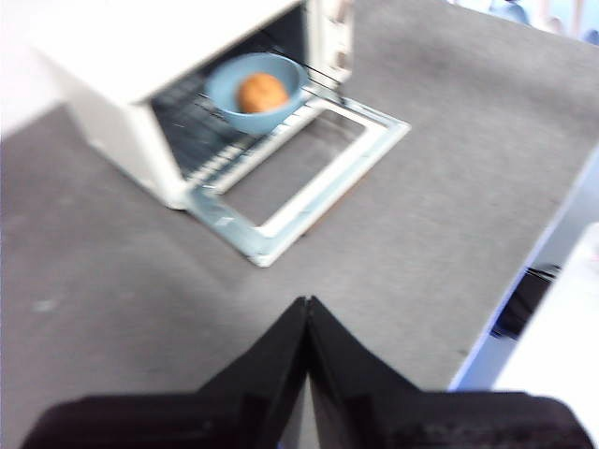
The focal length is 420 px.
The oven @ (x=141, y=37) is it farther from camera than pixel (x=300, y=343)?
yes
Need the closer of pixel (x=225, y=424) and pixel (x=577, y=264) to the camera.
It's pixel (x=225, y=424).
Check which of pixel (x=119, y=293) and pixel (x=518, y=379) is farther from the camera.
Pixel (x=119, y=293).
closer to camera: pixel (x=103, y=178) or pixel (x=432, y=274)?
Pixel (x=432, y=274).
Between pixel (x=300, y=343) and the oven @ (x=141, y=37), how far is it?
I get 0.470 m.
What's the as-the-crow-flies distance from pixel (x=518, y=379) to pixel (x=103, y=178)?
0.594 m or so.
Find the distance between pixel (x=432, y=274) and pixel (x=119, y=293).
Straight line: 0.378 m.
